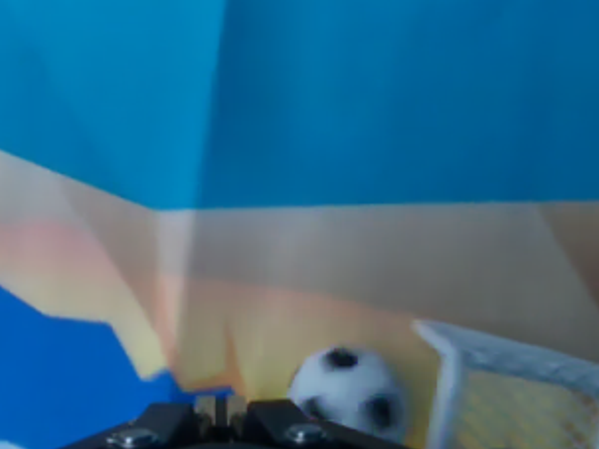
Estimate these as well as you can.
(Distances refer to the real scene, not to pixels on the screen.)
Q: How far is the point at (119, 406) to the point at (52, 44)?
A: 4.7 in.
Q: What's the range from the camera to the point at (119, 406)?
A: 11.1 in.
Q: Range to the point at (447, 18)?
A: 11.4 in.
Q: What's the range from the camera to the point at (4, 295)?
A: 11.1 in.
Q: What depth would a depth sensor at the camera report for the point at (516, 436)?
A: 11.3 in.
